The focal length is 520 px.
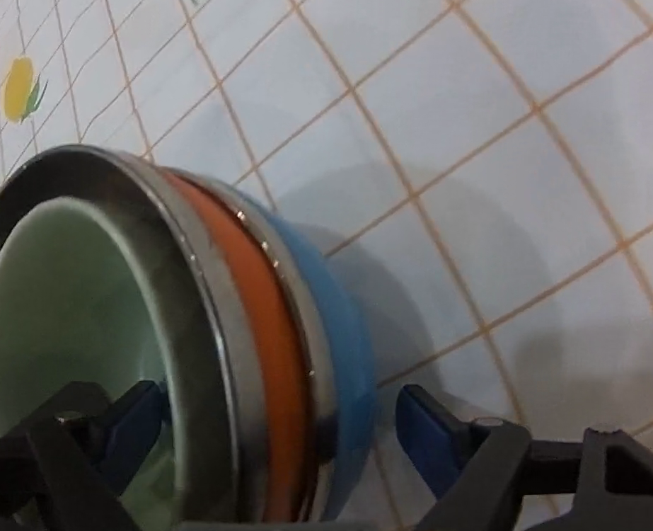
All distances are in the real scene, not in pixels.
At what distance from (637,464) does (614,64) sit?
12.1 cm

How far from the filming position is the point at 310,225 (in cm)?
19.2

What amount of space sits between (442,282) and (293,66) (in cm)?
10.5

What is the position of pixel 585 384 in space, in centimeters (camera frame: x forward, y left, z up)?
(13.9, -7.6, -3.4)

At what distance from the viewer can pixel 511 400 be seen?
150 mm

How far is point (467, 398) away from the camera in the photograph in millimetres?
157

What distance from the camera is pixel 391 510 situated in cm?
16.6

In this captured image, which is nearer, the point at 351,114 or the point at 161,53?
the point at 351,114

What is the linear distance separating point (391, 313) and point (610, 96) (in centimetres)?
10.0

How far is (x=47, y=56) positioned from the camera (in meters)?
0.322

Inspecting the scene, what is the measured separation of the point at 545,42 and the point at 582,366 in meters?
0.101

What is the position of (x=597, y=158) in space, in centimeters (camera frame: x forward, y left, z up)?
(14.2, -8.1, 3.1)

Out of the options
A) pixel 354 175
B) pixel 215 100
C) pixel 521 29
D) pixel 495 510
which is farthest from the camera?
pixel 215 100

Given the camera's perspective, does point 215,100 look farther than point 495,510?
Yes

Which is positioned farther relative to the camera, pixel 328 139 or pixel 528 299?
pixel 328 139

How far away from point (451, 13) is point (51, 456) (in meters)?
0.177

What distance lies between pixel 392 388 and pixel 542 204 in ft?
0.247

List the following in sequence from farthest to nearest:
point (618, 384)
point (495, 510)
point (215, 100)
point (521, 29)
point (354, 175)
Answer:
point (215, 100)
point (354, 175)
point (521, 29)
point (618, 384)
point (495, 510)

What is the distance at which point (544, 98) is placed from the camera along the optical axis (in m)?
0.151

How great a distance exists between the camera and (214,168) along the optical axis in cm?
22.0

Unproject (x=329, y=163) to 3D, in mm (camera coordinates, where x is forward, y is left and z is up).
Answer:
(190, -1, 37)

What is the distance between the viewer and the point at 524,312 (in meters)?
0.151

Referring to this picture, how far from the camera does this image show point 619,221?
137 mm
